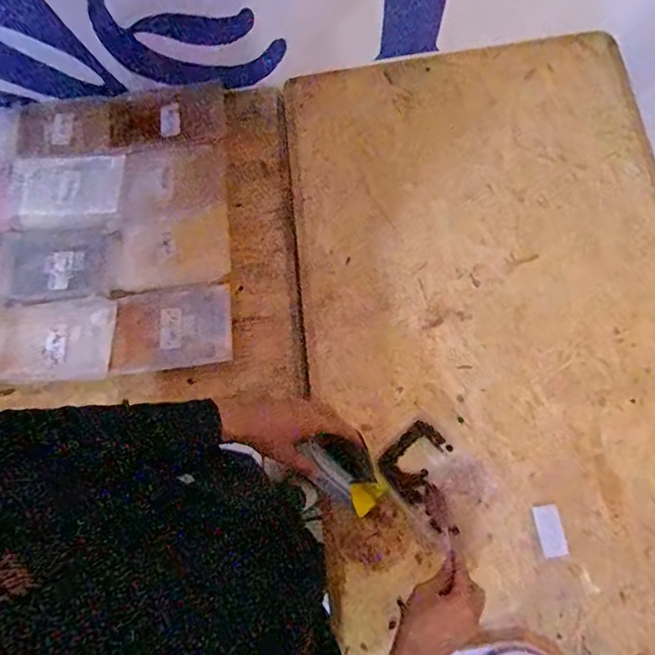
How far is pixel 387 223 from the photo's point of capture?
2.748 ft

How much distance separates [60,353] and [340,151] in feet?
1.85

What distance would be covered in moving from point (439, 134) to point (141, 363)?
2.011 ft

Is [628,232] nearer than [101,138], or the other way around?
[628,232]

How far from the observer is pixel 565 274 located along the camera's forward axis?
2.564ft

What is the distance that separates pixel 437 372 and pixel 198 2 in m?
0.62

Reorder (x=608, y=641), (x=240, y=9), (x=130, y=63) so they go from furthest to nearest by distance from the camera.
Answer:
(x=130, y=63) → (x=240, y=9) → (x=608, y=641)

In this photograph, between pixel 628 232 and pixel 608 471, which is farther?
pixel 628 232

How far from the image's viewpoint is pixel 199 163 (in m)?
0.86

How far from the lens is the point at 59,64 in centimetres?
81.0

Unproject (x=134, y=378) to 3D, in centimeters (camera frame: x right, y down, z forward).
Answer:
(-28.6, 7.6, 75.6)

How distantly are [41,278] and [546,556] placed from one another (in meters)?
0.86

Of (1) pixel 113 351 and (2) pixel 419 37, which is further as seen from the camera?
(2) pixel 419 37

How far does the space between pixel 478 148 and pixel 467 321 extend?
30.5 centimetres

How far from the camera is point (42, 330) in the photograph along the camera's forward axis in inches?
31.09

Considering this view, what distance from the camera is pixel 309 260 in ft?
2.70

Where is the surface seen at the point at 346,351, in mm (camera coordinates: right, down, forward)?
(28, 37, 774)

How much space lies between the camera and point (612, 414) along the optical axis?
28.17 inches

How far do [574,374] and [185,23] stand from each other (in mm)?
762

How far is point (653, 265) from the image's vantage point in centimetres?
77.6

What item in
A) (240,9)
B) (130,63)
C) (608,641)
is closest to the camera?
(608,641)

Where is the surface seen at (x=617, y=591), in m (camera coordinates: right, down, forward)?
(0.374, 0.341, 0.658)

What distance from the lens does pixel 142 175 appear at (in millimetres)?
854
